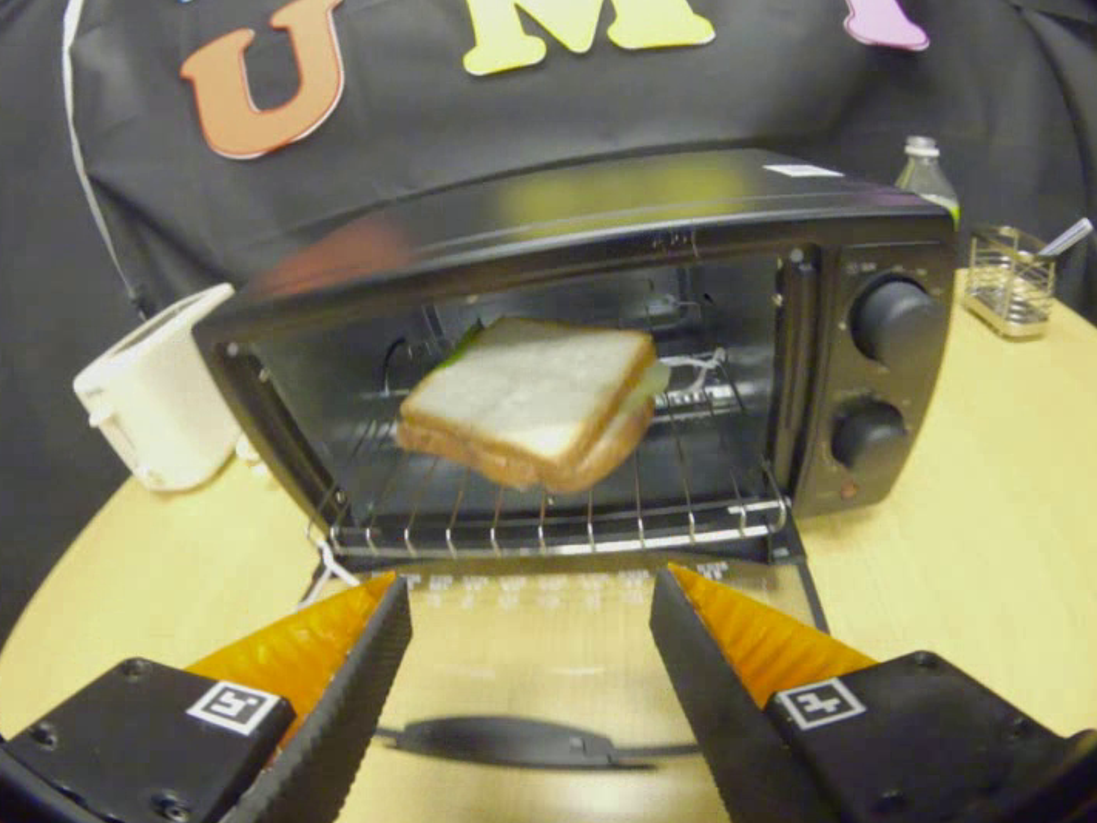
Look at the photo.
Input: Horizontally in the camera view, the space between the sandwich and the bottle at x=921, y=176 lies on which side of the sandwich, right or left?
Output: right
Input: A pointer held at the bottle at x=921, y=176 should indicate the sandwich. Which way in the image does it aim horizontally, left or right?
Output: left
